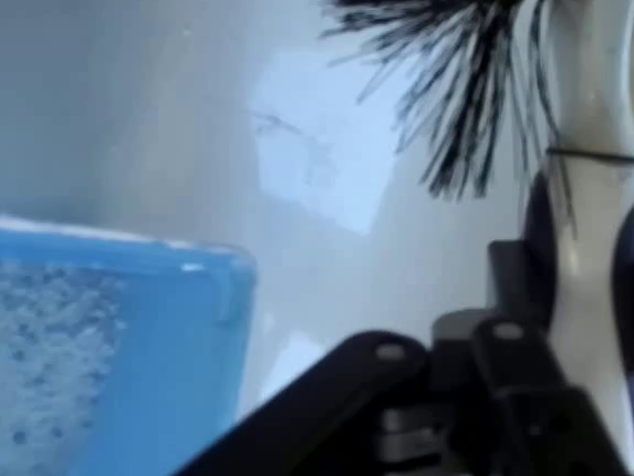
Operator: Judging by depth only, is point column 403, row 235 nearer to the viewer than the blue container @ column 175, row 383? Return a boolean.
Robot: false
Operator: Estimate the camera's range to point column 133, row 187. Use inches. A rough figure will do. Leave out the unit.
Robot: 7
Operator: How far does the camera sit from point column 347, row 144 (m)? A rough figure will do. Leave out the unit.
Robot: 0.22
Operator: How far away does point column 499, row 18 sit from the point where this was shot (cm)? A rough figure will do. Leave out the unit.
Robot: 16
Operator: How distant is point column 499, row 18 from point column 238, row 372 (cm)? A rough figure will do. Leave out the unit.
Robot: 10
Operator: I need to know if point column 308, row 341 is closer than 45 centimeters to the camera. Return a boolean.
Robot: true
